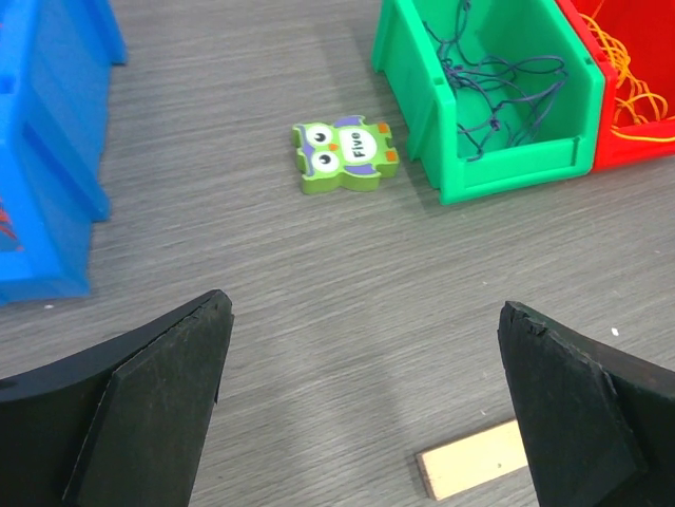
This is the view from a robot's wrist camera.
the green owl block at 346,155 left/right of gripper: left
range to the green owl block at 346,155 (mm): 318
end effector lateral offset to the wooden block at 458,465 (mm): right: 50
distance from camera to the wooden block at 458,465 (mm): 248
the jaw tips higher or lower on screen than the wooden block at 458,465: higher
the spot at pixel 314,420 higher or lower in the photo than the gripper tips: lower
